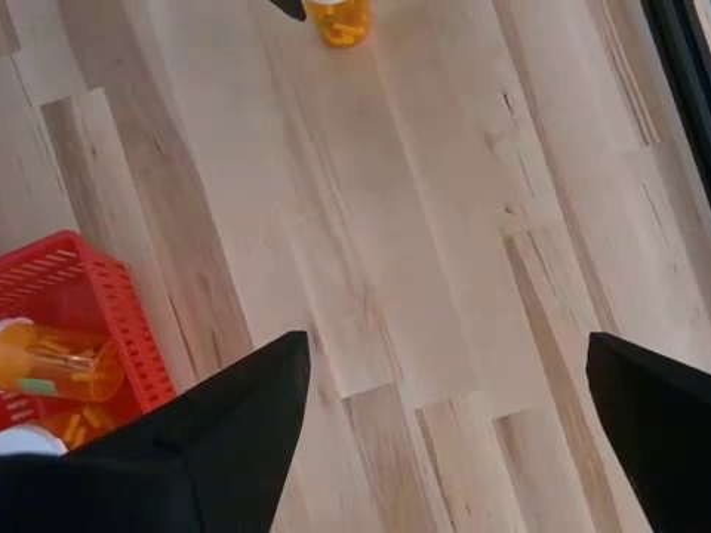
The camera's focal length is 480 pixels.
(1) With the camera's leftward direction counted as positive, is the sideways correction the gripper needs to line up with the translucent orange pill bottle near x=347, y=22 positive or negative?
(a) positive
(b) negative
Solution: (a)
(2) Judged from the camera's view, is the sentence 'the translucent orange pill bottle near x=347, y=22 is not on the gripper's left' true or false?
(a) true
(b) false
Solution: (b)
